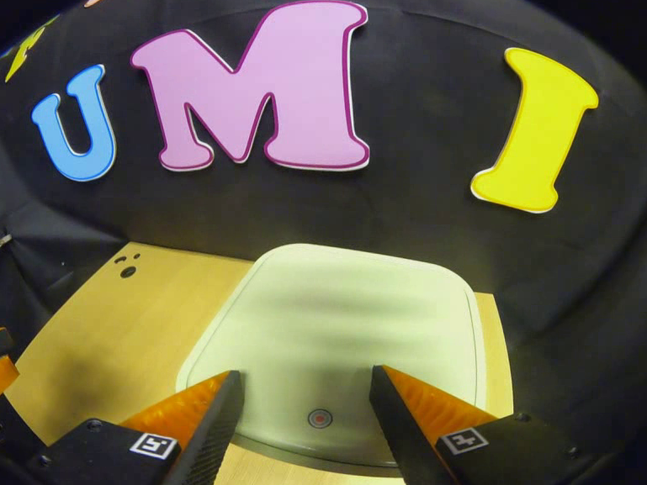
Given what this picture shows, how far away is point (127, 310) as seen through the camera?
1.590ft

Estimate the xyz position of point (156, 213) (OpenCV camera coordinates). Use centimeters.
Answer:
(-37.1, -8.2, 52.7)

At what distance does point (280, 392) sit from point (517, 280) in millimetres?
575

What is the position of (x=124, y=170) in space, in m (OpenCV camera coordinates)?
(-0.391, -0.179, 0.423)

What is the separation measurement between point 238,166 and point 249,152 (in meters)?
0.04

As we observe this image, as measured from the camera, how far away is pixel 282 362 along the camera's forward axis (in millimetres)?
169

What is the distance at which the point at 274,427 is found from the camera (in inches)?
5.00

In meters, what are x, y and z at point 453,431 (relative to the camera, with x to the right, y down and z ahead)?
(0.052, 0.079, 0.070)

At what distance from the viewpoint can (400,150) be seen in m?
0.34

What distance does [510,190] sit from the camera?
0.34 meters

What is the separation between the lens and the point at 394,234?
0.47 m

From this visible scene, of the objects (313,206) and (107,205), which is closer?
(313,206)

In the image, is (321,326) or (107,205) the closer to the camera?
(321,326)

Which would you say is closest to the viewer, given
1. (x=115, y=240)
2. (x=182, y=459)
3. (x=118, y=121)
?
(x=182, y=459)

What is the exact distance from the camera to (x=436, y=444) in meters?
0.06

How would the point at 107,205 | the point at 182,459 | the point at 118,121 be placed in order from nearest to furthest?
the point at 182,459, the point at 118,121, the point at 107,205

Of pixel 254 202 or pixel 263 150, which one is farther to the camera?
pixel 254 202

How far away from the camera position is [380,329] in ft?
0.64

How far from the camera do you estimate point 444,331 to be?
7.41 inches

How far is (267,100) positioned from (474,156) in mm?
289

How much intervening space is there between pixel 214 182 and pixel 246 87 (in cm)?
20.3

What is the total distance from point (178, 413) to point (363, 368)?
125 mm

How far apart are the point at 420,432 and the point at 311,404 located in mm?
89
